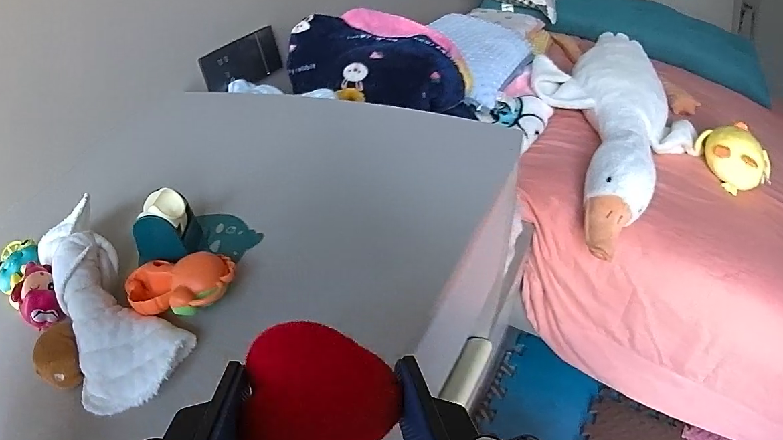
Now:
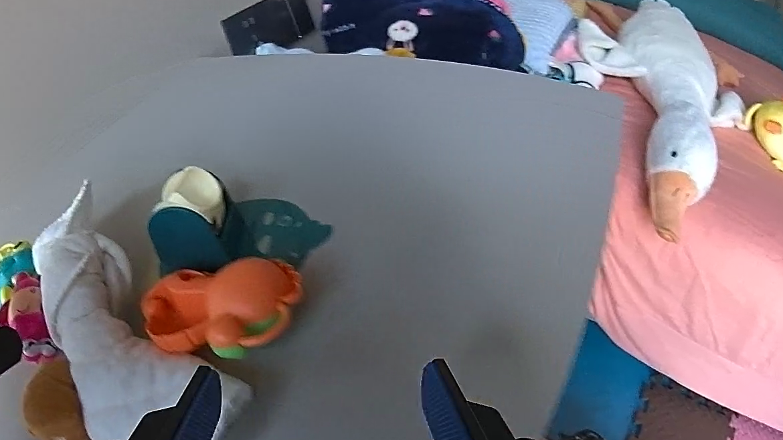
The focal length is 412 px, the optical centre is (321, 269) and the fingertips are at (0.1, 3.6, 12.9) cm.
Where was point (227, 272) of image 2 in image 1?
[185, 261]
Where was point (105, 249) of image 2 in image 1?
[100, 245]
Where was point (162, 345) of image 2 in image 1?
[138, 310]
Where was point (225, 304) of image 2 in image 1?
[182, 281]
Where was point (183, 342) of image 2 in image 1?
[153, 306]
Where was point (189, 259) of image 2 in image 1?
[160, 254]
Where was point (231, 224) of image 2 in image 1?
[192, 231]
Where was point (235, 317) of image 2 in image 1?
[188, 288]
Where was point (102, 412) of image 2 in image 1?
[94, 353]
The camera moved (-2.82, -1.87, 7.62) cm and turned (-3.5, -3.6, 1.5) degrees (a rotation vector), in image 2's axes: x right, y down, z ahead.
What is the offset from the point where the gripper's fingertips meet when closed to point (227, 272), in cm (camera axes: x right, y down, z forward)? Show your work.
Match in image 1: (185, 261)
Lens distortion: small
With the camera's turn undone = (185, 261) rotated by (3.5, 3.6, -1.5) degrees = (212, 239)
Disparity in y = 239 - 272 = -33 px
Pixels from centre = 239 - 269 = -30 px
Depth = (focal length * move down - pixels from centre * move ahead) / disparity = (412 * (-1.87) - (-30) * 7.62) / (-33) = (-770.44 - (-228.6)) / (-33) = -541.84 / (-33) = 16.4 cm
Right of the camera = (x - centre x) * depth / focal length = (227 - 321) * 16.4 / 412 = -3.7 cm
Down from the camera = (y - centre y) * depth / focal length = (272 - 269) * 16.4 / 412 = 0.1 cm
Offset = (right, down, depth) - fingertips = (-3.7, 0.1, 16.4) - (0.1, 3.6, 12.9) = (-3.8, -3.5, 3.5) cm
Between the fingers? no
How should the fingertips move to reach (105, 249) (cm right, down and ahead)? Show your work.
Match in image 1: (100, 245)
Lens distortion: too large to triangulate
Depth ≈ 18.9 cm
Right of the camera ≈ -11.0 cm
Down from the camera ≈ -1.0 cm
Offset = (right, down, depth) - fingertips = (-11.0, -1.0, 18.9) - (0.1, 3.6, 12.9) = (-11.1, -4.6, 6.0) cm
Between the fingers? no
